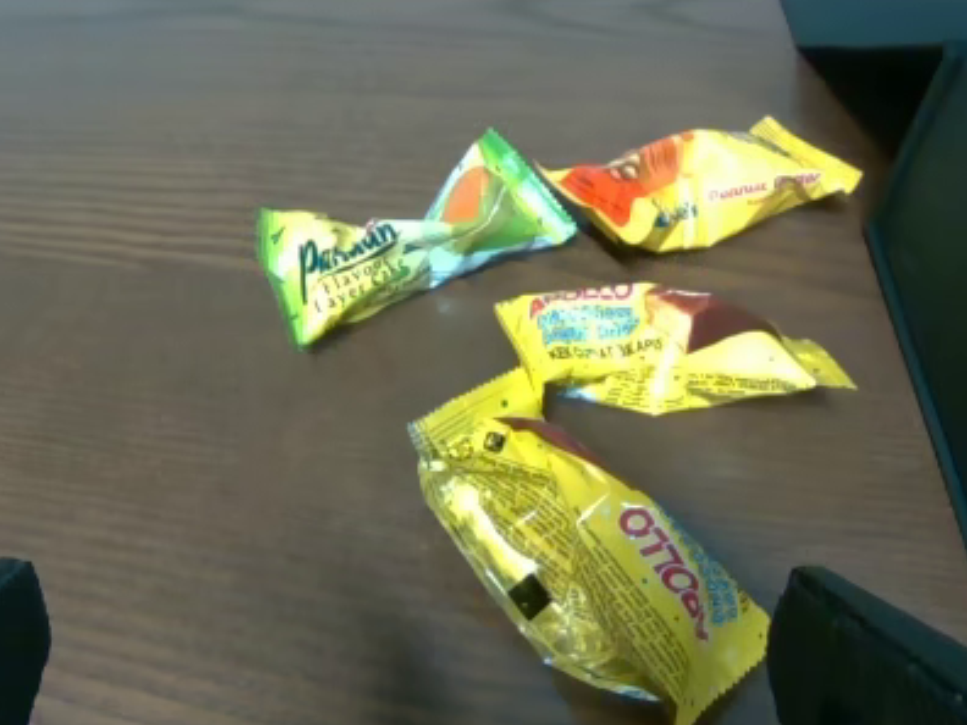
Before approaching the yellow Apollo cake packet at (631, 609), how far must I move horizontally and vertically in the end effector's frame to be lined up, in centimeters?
Go 5.8 cm to the right and 7.9 cm down.
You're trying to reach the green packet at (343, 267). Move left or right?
Left for the green packet at (343, 267).
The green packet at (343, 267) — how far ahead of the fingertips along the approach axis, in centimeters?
Something like 19.8 cm.
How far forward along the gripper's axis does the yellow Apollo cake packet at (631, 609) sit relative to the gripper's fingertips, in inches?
3.0 in along the approach axis.
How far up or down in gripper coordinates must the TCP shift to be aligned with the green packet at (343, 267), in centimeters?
The gripper's vertical error to the green packet at (343, 267), expressed in its own frame, is 3.6 cm down.
